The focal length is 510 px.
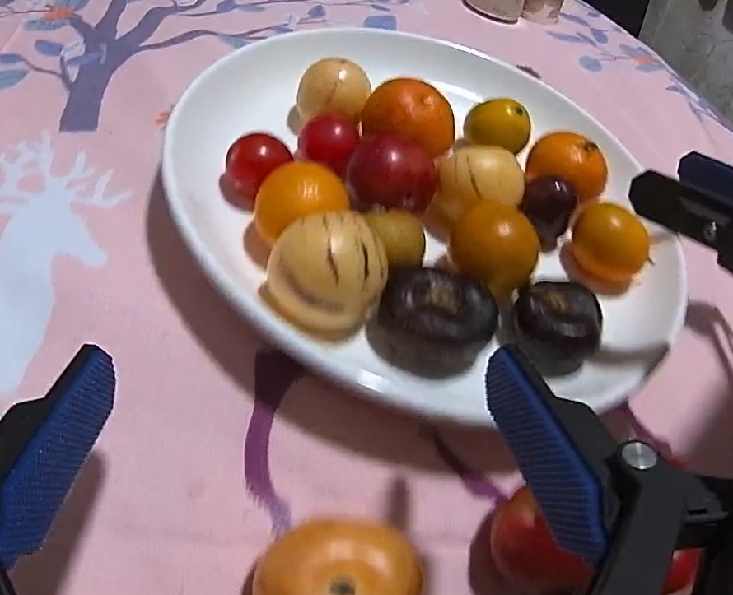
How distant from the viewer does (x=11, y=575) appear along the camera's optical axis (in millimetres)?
105

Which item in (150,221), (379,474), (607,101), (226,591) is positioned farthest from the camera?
(607,101)

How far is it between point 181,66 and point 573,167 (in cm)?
24.1

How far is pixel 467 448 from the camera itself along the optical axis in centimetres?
17.4

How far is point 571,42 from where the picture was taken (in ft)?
1.57

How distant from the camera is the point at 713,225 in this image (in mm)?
144

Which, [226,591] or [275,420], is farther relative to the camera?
[275,420]

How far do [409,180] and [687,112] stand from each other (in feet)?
1.26

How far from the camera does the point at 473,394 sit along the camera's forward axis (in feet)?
0.57

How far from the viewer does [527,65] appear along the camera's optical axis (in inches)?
16.10

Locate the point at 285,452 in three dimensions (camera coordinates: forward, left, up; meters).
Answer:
(0.158, 0.025, -0.051)

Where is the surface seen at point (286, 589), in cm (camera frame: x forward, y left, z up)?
(11.2, 1.7, -7.5)

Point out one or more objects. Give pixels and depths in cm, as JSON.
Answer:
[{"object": "red fruit", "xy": [525, 543], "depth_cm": 12.9}, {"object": "orange fruit", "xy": [338, 588], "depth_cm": 11.3}]

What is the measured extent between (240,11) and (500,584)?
0.42 meters

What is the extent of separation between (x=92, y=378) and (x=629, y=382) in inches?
6.60

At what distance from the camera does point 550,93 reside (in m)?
0.29

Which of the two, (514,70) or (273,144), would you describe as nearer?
(273,144)

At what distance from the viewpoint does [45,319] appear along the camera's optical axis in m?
0.16
